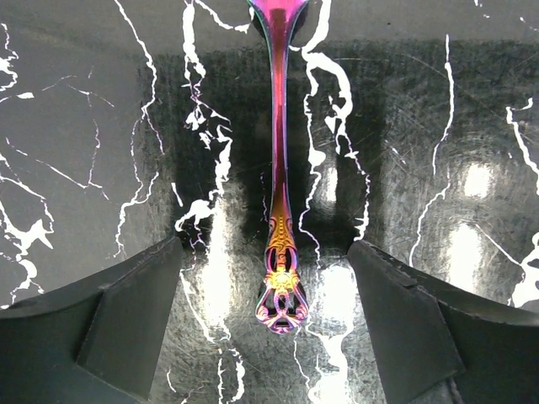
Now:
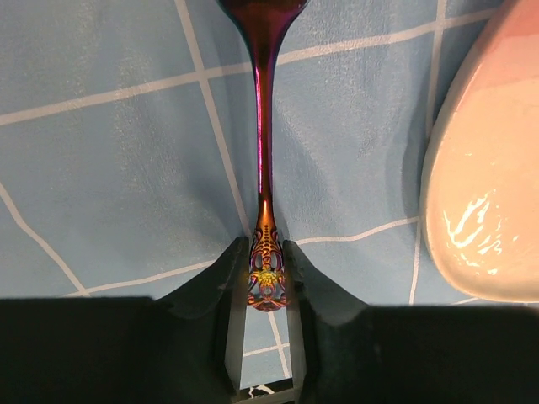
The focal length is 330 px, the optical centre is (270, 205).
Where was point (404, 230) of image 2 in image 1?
out of view
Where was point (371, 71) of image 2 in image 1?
out of view
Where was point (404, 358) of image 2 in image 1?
on the gripper
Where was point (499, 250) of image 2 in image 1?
out of view
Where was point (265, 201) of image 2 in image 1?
moved
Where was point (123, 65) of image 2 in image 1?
out of view
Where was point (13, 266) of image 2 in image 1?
out of view
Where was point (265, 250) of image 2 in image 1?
moved
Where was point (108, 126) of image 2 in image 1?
out of view
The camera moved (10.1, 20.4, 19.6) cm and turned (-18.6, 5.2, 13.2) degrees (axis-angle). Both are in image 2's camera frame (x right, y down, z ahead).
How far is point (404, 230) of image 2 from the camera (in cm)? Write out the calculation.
Same point in image 1: out of view, so can't triangulate
Depth ≈ 15.9 cm
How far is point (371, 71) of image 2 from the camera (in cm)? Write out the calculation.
Same point in image 1: out of view, so can't triangulate
Depth ≈ 11.3 cm
